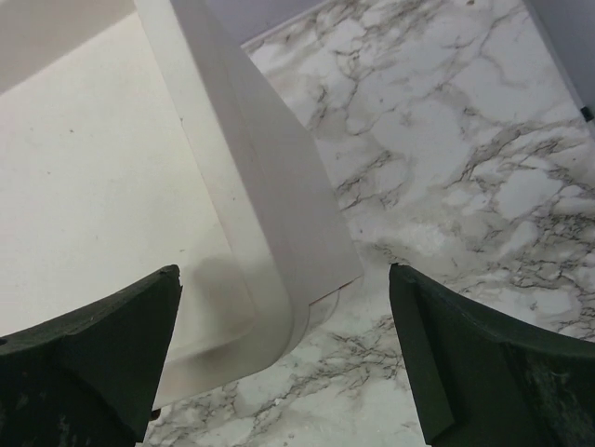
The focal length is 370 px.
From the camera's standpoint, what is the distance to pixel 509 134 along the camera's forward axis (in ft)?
1.144

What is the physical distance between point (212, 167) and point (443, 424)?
4.33 inches

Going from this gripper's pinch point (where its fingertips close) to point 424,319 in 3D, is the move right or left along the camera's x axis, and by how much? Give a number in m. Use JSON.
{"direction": "right", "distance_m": 0.044}

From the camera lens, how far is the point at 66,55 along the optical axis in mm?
177

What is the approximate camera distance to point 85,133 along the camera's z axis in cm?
17.4

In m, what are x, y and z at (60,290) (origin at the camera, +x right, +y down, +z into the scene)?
(-0.117, 0.031, 0.176)

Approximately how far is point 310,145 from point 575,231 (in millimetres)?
257

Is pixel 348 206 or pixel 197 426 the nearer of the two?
pixel 348 206

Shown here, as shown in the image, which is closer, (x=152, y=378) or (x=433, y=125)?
(x=152, y=378)

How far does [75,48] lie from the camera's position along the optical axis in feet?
0.576

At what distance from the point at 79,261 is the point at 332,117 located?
0.296m

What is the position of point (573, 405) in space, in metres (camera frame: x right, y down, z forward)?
(0.042, 0.027, 0.055)

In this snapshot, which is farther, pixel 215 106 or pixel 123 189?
pixel 123 189

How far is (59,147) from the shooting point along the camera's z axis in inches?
6.98

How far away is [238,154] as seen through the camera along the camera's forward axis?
0.462 ft

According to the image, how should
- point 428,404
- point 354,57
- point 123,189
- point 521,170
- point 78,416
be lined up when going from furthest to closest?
point 354,57, point 521,170, point 123,189, point 428,404, point 78,416

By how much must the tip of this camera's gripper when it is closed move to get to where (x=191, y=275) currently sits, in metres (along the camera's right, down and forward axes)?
(-0.041, 0.002, 0.008)

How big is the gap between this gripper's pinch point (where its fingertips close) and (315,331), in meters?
0.256

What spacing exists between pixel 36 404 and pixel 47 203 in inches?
5.56

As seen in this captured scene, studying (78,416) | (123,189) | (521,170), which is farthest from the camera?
(521,170)

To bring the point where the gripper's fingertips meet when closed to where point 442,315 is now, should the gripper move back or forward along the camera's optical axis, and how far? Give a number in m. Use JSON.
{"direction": "back", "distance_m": 0.052}

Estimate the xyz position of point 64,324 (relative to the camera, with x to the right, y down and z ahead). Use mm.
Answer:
(-57, 24, 88)

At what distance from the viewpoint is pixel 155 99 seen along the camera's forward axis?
16.5cm

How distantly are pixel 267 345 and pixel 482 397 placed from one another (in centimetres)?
7.9

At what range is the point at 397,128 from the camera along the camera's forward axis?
37.7 cm

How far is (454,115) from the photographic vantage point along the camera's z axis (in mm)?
363

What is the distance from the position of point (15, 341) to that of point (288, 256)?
9.6cm
